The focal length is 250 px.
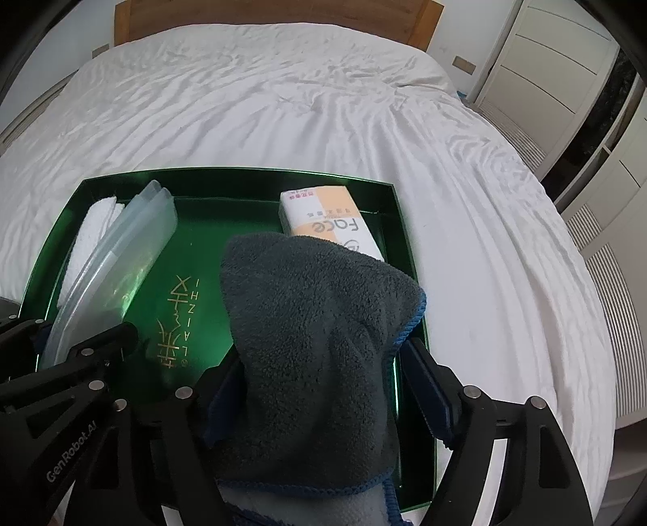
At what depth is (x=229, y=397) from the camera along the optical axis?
73 millimetres

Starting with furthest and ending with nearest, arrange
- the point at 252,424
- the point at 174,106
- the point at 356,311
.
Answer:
1. the point at 174,106
2. the point at 356,311
3. the point at 252,424

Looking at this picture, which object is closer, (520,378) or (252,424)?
(252,424)

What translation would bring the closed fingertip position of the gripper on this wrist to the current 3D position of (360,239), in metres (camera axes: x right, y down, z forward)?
(0.017, -0.055, 0.009)

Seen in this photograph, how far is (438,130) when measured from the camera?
295 millimetres

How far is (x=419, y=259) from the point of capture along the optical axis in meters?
0.157

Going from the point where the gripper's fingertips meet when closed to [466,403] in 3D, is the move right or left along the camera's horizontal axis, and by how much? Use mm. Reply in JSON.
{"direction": "right", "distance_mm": 42}

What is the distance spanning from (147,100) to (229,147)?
25.2 cm

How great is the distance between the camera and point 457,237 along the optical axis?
0.580ft

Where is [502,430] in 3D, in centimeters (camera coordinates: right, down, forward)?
(5.6, 5.1, 5.4)

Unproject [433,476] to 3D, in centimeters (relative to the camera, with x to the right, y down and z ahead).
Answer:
(4.9, 9.5, 8.2)

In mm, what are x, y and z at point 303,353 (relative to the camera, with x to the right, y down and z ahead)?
(-8, 27, 81)

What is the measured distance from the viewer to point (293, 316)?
88 millimetres

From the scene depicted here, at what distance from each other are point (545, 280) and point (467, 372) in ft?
0.481

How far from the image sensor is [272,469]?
0.195 feet

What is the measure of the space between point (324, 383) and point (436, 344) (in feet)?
0.262

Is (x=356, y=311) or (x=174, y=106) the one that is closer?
(x=356, y=311)

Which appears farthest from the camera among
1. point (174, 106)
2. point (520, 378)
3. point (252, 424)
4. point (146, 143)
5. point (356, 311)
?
point (174, 106)

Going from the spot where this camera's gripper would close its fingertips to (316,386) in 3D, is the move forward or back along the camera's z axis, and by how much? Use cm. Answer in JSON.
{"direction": "back", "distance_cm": 5.3}

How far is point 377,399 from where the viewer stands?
77 mm

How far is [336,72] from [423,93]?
0.626 ft

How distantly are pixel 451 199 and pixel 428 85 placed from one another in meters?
0.506

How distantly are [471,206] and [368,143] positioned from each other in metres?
0.116

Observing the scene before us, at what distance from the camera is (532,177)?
12.02 inches

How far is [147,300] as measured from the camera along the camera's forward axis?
117 mm

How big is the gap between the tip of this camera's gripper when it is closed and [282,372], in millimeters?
54
